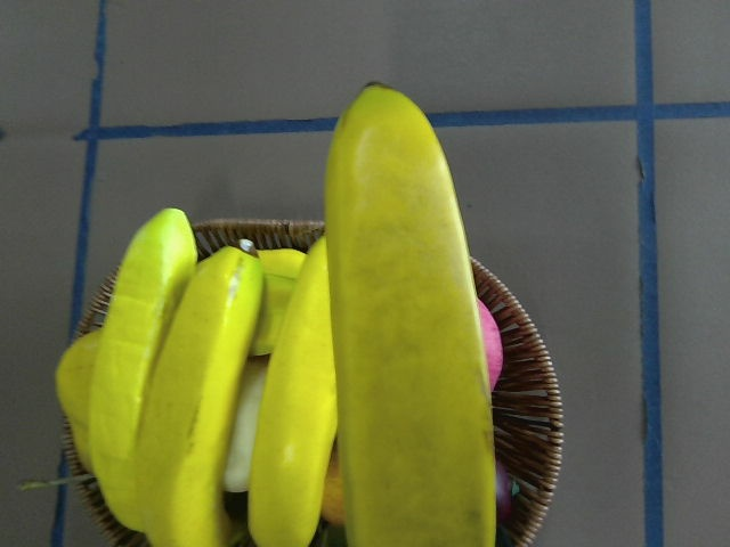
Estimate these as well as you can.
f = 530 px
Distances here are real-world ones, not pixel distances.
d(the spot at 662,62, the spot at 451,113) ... 0.14 m
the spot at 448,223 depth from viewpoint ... 0.11 m
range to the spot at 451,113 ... 0.36 m
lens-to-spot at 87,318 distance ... 0.35 m
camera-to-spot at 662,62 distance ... 0.34 m
